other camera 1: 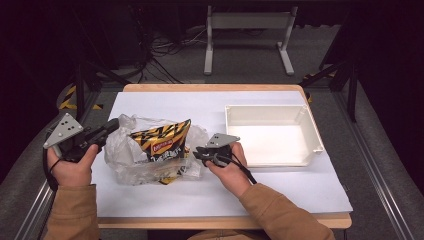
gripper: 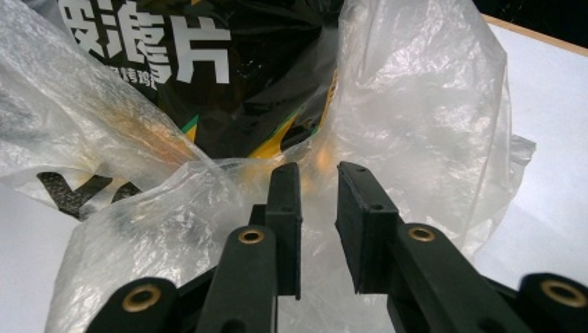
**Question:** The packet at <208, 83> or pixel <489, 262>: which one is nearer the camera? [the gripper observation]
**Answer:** The packet at <208, 83>

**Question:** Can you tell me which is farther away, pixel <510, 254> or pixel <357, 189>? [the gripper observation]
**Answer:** Pixel <510, 254>

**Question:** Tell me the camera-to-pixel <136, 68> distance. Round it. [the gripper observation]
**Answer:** 0.11 m

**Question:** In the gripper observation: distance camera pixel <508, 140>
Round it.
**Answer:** 0.20 m

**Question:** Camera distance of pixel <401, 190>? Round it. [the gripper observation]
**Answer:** 0.18 m

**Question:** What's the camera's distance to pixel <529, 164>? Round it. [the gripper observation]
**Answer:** 0.20 m

